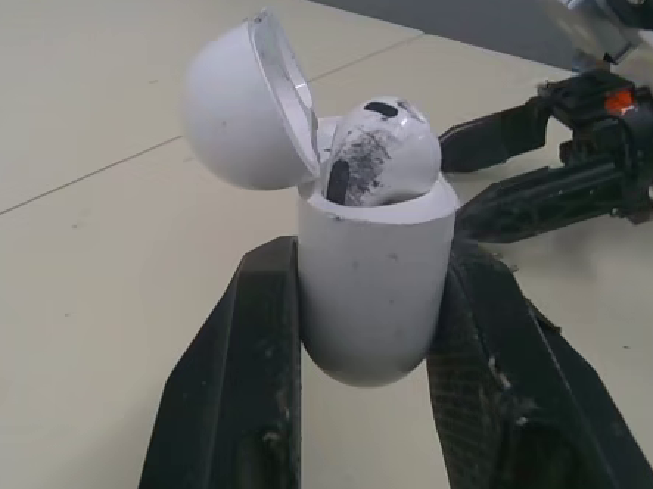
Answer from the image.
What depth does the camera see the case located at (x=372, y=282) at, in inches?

The depth is 2.8 in.

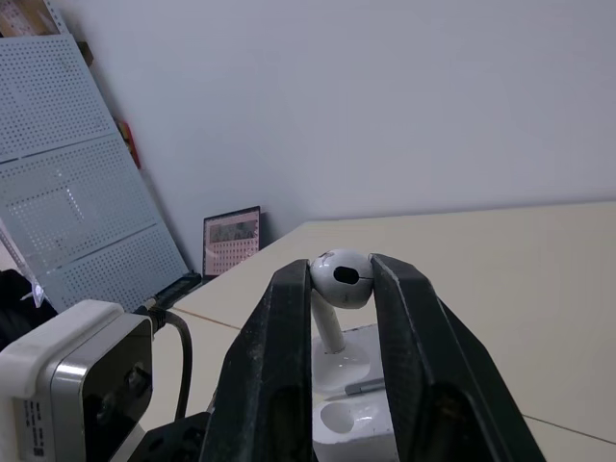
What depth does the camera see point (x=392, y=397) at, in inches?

The depth is 3.0 in.

